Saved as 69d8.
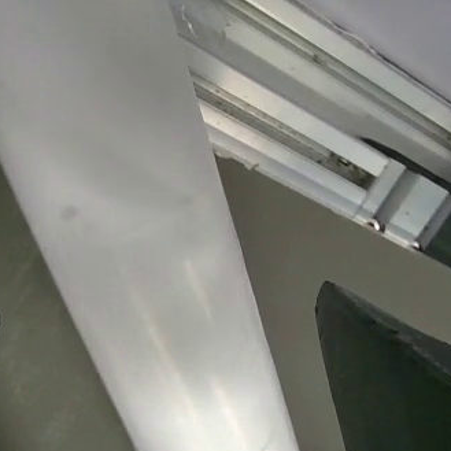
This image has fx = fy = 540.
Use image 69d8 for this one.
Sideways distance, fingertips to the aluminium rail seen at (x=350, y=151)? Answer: 3.4 inches to the right, roughly.
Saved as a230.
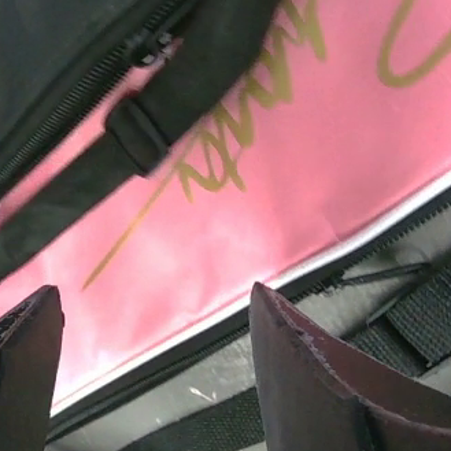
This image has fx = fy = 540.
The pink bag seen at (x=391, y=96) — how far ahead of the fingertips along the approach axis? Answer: It's 1.0 inches.
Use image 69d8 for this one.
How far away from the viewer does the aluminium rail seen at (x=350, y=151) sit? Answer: Maybe 9.8 inches.
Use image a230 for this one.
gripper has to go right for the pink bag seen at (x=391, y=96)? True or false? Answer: true
